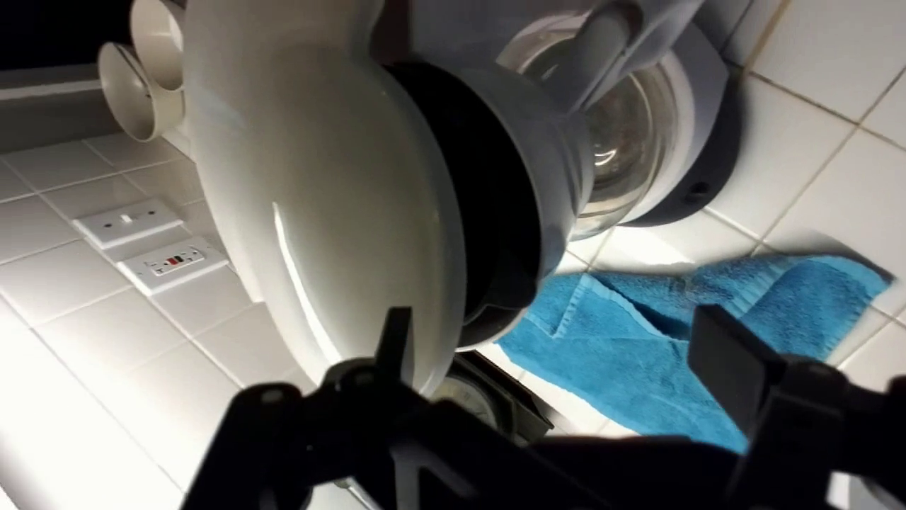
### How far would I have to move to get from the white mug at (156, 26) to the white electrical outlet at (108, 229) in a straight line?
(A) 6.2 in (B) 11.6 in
(B)

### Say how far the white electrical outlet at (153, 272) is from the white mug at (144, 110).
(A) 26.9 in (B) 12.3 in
(B)

